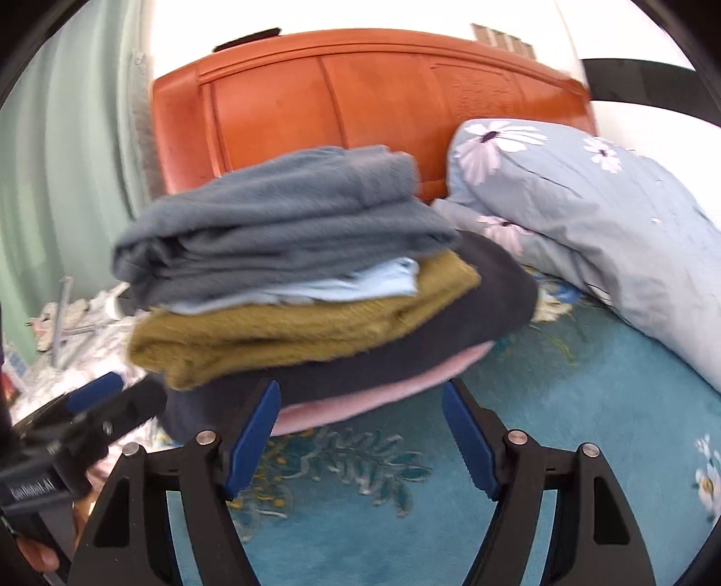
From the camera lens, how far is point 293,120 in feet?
1.600

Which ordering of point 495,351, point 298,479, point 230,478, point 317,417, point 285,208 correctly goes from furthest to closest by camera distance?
point 495,351, point 317,417, point 298,479, point 285,208, point 230,478

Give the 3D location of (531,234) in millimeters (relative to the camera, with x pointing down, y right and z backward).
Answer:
(-123, 279, -376)

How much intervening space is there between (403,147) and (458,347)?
0.552 meters

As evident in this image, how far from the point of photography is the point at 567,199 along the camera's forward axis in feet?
1.044

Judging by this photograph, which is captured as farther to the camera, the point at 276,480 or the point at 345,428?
the point at 345,428

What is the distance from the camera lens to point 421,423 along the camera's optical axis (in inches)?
9.23

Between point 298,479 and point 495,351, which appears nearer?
point 298,479

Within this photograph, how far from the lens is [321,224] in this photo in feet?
0.580

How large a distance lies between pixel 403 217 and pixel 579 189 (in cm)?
40.8

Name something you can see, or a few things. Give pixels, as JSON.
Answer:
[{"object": "teal bed", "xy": [593, 398]}]

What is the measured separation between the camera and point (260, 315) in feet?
0.585

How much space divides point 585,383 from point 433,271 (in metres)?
0.213

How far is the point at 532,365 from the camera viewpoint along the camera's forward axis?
26.0 cm

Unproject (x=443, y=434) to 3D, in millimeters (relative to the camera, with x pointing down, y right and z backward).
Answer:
(109, 73, -219)

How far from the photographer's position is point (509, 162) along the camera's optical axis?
407 mm

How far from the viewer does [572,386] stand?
219 mm

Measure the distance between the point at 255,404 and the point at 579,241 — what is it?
0.420 m
